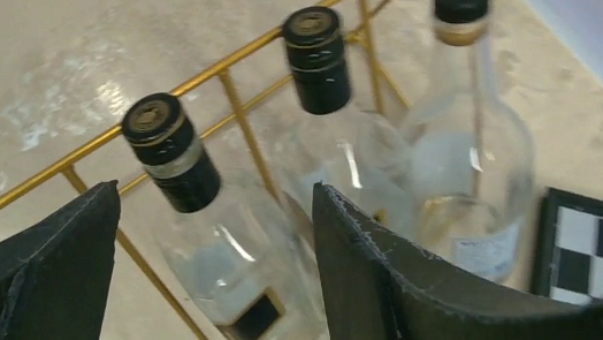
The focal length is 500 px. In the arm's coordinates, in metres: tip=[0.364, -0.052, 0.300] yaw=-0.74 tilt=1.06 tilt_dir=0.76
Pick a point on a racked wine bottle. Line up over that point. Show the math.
Racked wine bottle: at (175, 161)
Going straight down, the gripper lands at: (197, 204)
Gap right in the image ≈ -0.011 m
Gap up in the image ≈ 0.017 m
Image right, in the arm's axes = (cos(yaw), sin(yaw)) = (cos(-0.74), sin(-0.74)) = (0.738, -0.674)
Image up, in the arm's axes = (-sin(yaw), cos(yaw)) = (0.674, 0.738)
Move = gap right · image right + gap up · image up = -0.011 · (0.738, -0.674) + 0.017 · (0.674, 0.738) = (0.003, 0.020) m
Target = tip + move = (0.364, -0.052) + (0.003, 0.020) = (0.367, -0.032) m
Distance to move = √(0.003² + 0.020²) = 0.02022 m
Already lined up (within 0.02 m)? 0.02022 ≥ 0.02, so no
